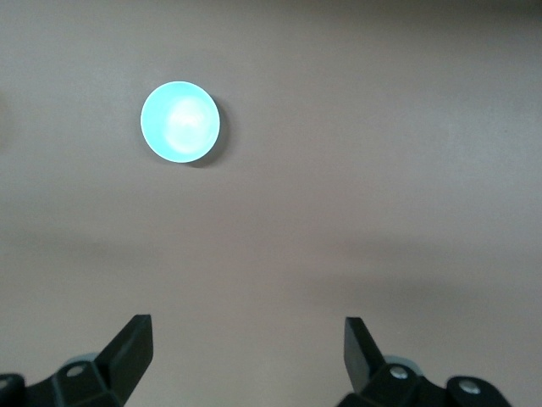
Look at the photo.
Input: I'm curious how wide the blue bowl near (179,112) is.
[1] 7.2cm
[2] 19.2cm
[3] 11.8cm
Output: 3
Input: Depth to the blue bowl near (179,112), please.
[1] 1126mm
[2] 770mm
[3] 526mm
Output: 3
